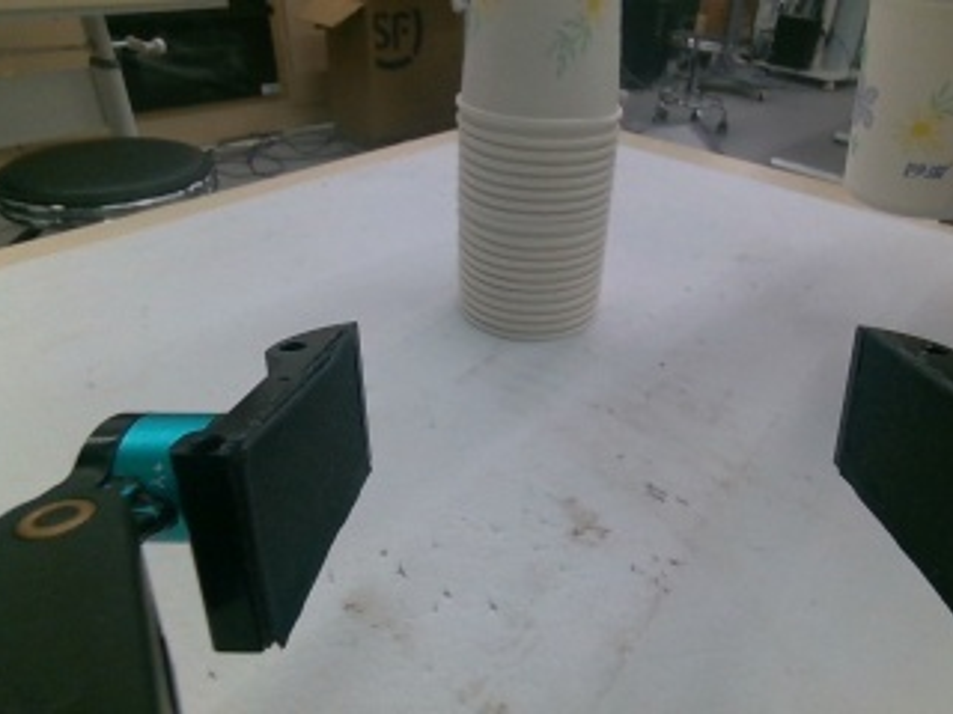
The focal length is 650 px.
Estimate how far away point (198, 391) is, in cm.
26.1
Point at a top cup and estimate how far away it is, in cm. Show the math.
Position in the image: (543, 43)
Opposite edges: (466, 59), (617, 59)
Size in pixels = 617 − 466 = 151 px
Actual size ≈ 6.1 cm
Depth = focal length × actual size / size in pixels = 650 × 6.1 / 151 = 26.3 cm
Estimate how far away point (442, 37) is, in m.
2.458
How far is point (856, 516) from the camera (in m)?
0.230
